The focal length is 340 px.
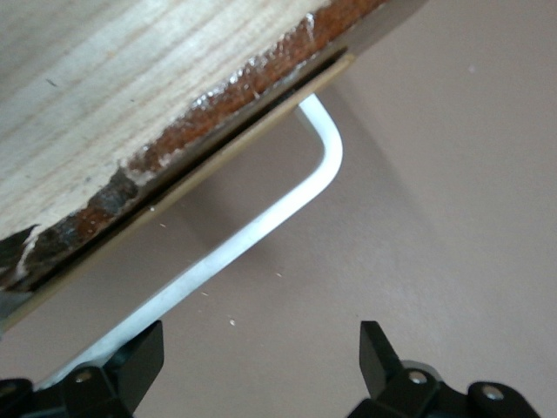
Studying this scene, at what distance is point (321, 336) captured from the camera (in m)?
0.279

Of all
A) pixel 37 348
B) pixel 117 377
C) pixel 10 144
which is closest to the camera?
pixel 117 377

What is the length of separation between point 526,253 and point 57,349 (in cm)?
39.8

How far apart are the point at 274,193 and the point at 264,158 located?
0.095ft

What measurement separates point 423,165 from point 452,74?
0.262 feet

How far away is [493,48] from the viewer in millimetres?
283

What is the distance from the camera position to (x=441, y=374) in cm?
29.0

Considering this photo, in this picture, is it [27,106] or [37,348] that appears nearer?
[27,106]

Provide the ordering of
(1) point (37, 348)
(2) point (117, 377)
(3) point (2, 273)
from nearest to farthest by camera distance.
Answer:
(3) point (2, 273)
(2) point (117, 377)
(1) point (37, 348)

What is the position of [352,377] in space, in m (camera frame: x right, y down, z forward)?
(0.060, 0.139, 0.283)

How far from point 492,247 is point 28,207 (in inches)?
12.85

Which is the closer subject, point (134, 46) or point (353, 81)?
point (134, 46)

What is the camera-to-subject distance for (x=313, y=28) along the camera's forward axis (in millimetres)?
85

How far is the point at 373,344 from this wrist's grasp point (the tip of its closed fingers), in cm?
5.9

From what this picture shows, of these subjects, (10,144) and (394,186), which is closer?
(10,144)

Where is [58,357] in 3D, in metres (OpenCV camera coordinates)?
(-0.174, 0.113, 0.261)

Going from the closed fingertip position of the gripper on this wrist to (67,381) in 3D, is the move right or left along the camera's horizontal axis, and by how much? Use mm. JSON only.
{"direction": "left", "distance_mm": 55}

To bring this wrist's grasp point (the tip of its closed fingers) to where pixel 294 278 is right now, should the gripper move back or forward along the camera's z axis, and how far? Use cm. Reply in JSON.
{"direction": "forward", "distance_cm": 11.1}

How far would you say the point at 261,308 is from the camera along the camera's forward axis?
0.274 m

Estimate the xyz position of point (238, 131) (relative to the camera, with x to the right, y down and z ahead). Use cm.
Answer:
(-1.4, -2.6, 10.9)

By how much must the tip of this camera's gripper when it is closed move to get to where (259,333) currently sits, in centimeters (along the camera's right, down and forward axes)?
(-0.7, 3.6, 11.0)

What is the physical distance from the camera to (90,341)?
263 millimetres

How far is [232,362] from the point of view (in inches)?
10.76

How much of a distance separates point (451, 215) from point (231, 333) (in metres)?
0.208

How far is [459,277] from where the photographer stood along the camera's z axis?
0.946 ft

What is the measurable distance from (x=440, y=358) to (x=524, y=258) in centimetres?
11.4

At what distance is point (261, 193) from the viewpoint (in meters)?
0.270
